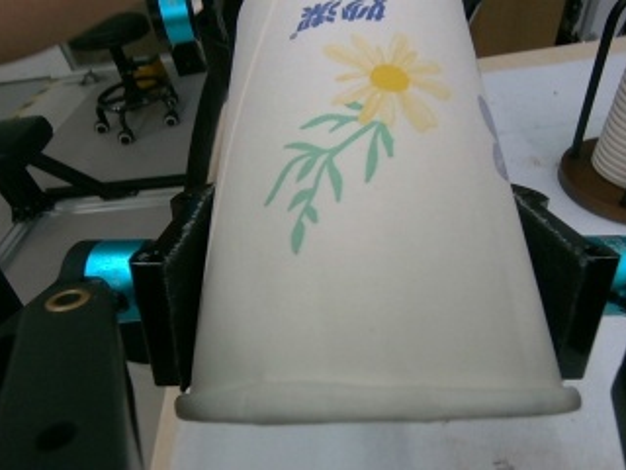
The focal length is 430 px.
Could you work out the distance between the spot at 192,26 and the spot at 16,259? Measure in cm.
Approx. 154.4 centimetres
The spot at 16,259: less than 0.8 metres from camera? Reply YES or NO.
NO
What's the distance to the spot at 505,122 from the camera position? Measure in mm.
Approx. 408 millimetres
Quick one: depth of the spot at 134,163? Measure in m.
Approx. 1.781 metres
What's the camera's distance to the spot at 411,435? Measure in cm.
Approx. 21.0 centimetres
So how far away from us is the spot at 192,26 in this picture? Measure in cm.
Approx. 14.4 centimetres
